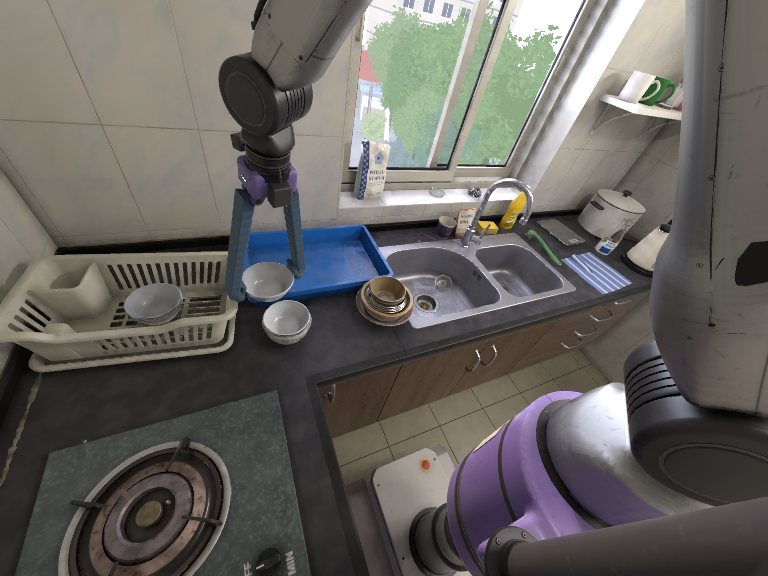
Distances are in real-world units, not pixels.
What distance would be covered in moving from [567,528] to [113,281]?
1092mm

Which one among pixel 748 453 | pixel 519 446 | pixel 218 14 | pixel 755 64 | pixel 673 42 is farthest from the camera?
pixel 673 42

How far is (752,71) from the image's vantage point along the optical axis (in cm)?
17.4

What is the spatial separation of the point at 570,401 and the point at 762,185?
0.385 m

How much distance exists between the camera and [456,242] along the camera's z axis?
1.353 meters

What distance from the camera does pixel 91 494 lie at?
1.741ft

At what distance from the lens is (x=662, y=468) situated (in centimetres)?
32.5

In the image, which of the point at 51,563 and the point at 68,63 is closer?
the point at 51,563

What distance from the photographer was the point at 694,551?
0.178 m

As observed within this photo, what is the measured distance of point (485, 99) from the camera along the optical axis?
8.855m

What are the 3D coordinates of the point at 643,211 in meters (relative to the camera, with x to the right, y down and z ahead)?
(1.350, -0.398, 1.544)

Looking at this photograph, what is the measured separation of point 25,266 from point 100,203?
0.754 feet

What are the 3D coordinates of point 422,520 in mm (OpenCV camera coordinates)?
(134, 809, 1033)

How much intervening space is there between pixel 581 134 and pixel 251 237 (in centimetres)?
152.4

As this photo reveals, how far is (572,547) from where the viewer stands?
265 mm

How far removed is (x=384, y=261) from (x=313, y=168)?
1.301 feet

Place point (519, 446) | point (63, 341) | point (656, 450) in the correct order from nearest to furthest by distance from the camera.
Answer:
point (656, 450) < point (519, 446) < point (63, 341)

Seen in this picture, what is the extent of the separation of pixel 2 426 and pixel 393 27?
26.226 m

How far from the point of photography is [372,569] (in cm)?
104.7

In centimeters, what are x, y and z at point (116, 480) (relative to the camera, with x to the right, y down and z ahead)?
(-49.6, 35.7, 55.0)

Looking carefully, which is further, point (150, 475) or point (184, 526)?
point (150, 475)

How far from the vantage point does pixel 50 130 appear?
698mm
